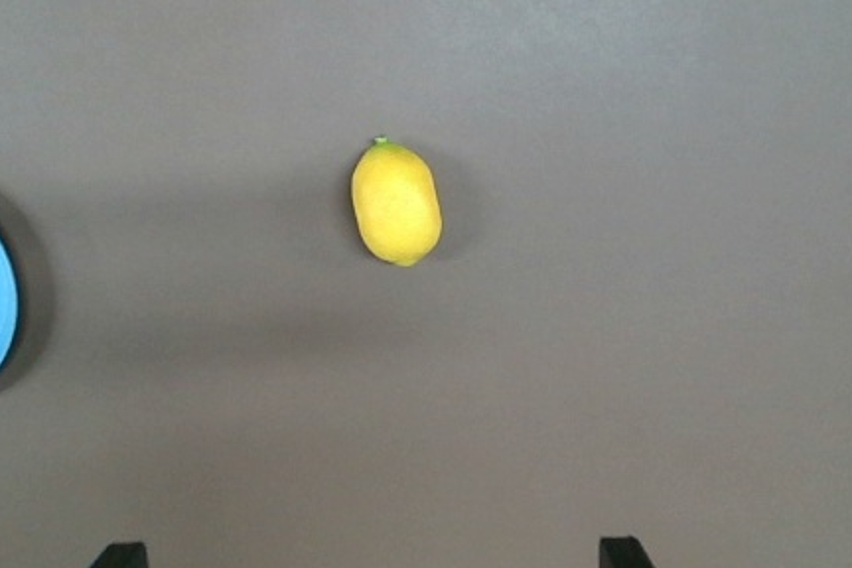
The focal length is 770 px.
Question: How long is the lemon @ (393, 184) in reality, in meters?
Answer: I'd say 0.095 metres.

Question: teleop here, will the lemon @ (393, 184) fit between the pads at 0.03 metres open? (yes/no)
Answer: No

Question: Depth estimate for the lemon @ (393, 184), please. (Unit: meters)
Answer: About 0.524 metres from the camera.

